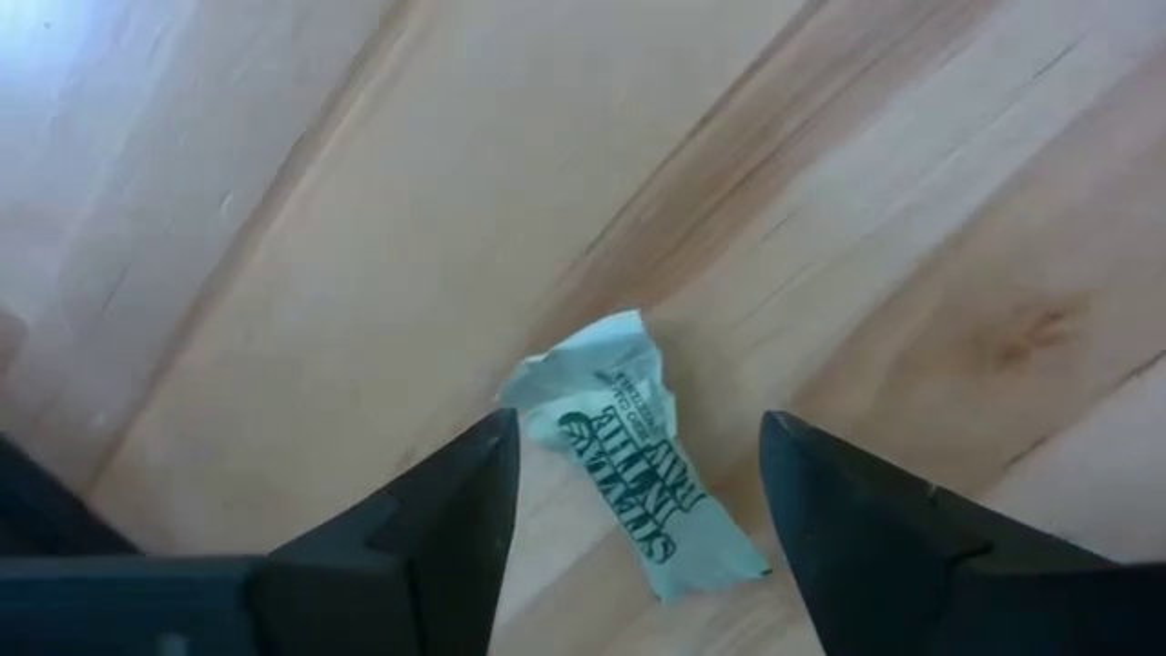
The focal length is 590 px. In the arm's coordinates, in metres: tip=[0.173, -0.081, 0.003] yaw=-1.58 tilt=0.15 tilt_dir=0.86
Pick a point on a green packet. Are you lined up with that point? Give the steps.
Green packet: pixel (593, 399)
Where the gripper would land: (643, 425)
Offset right in the image ≈ -0.010 m
Offset up in the image ≈ 0.004 m
Image right, in the arm's axes = (cos(yaw), sin(yaw)) = (cos(-1.58), sin(-1.58)) = (-0.009, -1.000)
Image up, in the arm's axes = (-sin(yaw), cos(yaw)) = (1.000, -0.009)
Move = offset right * image right + offset up * image up = -0.010 * (-0.009, -1.000) + 0.004 * (1.000, -0.009) = (0.004, 0.010) m
Target = tip + move = (0.173, -0.081) + (0.004, 0.010) = (0.177, -0.071) m
Distance to move = sqrt(0.004^2 + 0.010^2) = 0.011 m
Lined up (within 0.02 m)? 0.011 < 0.02, so yes
